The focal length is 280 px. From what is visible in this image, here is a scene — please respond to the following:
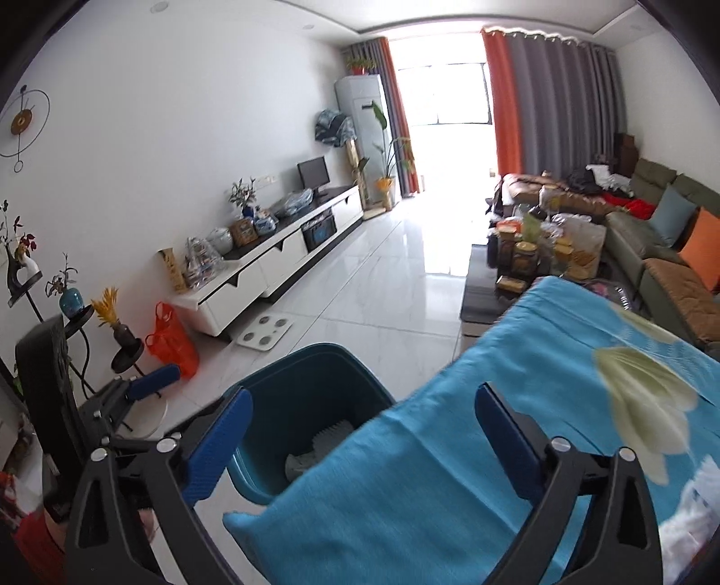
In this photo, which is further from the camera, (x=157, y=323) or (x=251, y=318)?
(x=251, y=318)

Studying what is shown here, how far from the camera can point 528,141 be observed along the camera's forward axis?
2.51 metres

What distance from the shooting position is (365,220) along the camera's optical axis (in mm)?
3045

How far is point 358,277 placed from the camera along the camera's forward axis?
6.519 ft

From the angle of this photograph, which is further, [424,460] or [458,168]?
[458,168]

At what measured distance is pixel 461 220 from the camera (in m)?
2.64

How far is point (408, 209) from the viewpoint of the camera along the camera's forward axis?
3154 mm

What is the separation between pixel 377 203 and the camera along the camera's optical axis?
3361 millimetres

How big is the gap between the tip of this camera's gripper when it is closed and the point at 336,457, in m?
0.10

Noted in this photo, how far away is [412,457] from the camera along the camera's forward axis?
0.18m

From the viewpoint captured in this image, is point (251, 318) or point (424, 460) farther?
point (251, 318)

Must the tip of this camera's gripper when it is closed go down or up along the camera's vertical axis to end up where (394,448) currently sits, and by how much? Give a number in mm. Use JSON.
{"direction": "down", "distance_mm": 67}

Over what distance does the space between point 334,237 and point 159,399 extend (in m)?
1.98

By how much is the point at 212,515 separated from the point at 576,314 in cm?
121.8

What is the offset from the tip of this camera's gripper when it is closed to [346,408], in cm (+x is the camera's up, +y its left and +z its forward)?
(-11.3, 2.6, 28.3)

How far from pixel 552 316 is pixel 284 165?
8.666ft

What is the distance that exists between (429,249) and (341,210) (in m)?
0.99

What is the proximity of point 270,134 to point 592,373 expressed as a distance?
2.72 m

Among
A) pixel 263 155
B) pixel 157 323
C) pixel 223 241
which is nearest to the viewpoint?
pixel 157 323

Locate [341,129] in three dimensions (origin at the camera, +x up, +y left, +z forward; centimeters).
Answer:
(210.1, 24.7, 266.7)

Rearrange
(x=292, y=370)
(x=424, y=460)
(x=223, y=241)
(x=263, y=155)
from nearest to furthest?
(x=424, y=460) < (x=292, y=370) < (x=223, y=241) < (x=263, y=155)

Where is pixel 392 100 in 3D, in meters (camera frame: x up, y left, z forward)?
(2.785, -0.391, 2.828)

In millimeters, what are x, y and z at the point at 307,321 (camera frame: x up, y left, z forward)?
(-53, 334, 1652)

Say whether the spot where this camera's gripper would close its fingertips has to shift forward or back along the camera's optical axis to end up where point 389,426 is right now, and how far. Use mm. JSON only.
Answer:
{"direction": "forward", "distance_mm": 81}

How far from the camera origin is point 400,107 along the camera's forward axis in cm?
287.7

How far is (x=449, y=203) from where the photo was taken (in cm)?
313.7

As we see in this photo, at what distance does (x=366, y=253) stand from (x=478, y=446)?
7.251 feet
